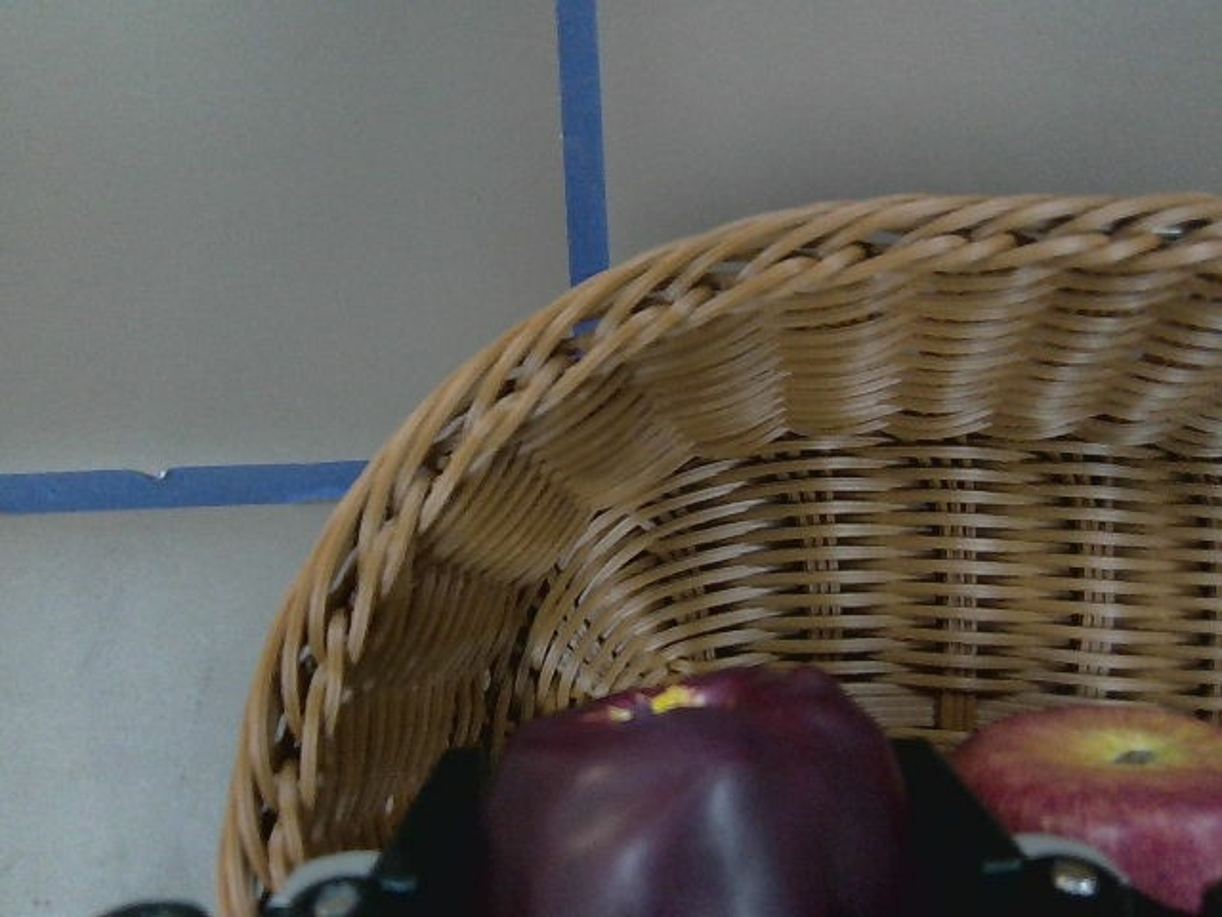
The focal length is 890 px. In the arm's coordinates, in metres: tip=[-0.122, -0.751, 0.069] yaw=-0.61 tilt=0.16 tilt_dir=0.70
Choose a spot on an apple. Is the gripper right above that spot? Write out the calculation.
Apple: at (732, 791)
Going straight down, the gripper lands at: (680, 778)
Gap right in the picture ≈ 0.004 m
Gap up in the picture ≈ 0.008 m
Picture right, in the arm's axes = (cos(yaw), sin(yaw)) = (cos(-0.61), sin(-0.61)) = (0.820, -0.573)
Picture up, in the arm's axes = (-sin(yaw), cos(yaw)) = (0.573, 0.820)
Move = gap right * picture right + gap up * picture up = 0.004 * (0.820, -0.573) + 0.008 * (0.573, 0.820) = (0.008, 0.004) m
Goal = tip + move = (-0.122, -0.751) + (0.008, 0.004) = (-0.114, -0.747) m
Length of the move = sqrt(0.008^2 + 0.004^2) = 0.009 m
Lined up (within 0.02 m)? 0.009 < 0.02, so yes
